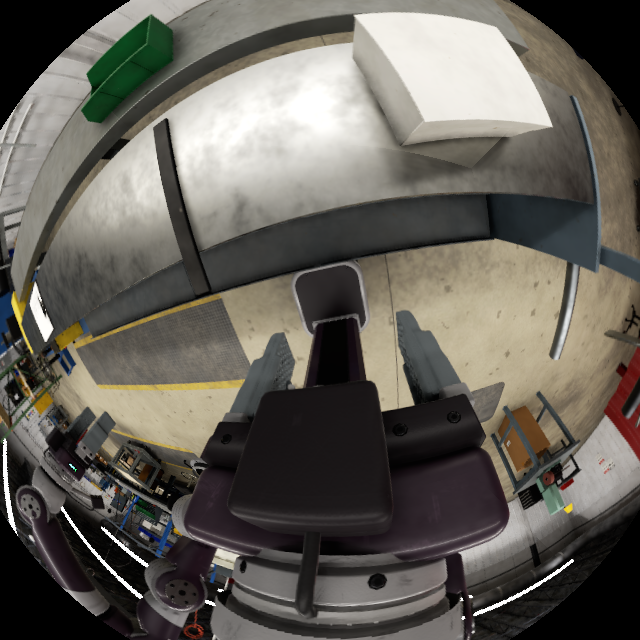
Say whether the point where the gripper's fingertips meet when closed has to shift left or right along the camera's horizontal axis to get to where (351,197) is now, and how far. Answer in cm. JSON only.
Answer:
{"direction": "right", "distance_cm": 2.2}

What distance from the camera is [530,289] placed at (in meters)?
1.28

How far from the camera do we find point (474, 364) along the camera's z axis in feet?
5.36

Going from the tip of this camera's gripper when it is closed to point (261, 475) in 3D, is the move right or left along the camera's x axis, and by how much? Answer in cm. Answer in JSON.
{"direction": "left", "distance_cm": 2.7}

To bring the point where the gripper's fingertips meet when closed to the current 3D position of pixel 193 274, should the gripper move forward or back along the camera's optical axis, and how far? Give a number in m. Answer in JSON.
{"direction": "forward", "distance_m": 0.133}

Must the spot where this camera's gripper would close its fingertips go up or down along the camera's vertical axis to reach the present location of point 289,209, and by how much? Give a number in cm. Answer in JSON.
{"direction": "up", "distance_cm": 15.0}

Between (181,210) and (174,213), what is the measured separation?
1.4cm

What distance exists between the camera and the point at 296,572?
24mm

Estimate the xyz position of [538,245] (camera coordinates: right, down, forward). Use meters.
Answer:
(0.616, -0.210, 0.390)

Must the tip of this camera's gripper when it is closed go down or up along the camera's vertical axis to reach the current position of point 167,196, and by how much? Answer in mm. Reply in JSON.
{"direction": "up", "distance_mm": 193}

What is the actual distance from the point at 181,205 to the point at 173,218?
0.078 ft

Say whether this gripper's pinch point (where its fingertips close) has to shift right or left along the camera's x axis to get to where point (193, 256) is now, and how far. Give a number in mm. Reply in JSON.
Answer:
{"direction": "left", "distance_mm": 198}

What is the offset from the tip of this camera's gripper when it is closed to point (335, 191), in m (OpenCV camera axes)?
(0.003, -0.168, 0.082)

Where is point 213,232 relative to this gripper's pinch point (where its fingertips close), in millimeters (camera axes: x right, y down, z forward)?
(-163, -134, 112)

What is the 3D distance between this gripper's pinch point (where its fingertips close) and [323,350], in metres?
0.85

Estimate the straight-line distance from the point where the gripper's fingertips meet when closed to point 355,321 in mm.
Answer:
1063

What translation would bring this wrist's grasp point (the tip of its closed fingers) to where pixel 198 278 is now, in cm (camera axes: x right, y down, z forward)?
(-19.4, -7.4, 13.5)

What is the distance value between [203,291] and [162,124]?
28.6 cm

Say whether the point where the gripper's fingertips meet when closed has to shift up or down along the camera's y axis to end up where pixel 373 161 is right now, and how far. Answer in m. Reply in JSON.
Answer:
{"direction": "up", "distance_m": 0.204}

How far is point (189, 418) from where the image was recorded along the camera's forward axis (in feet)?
7.52
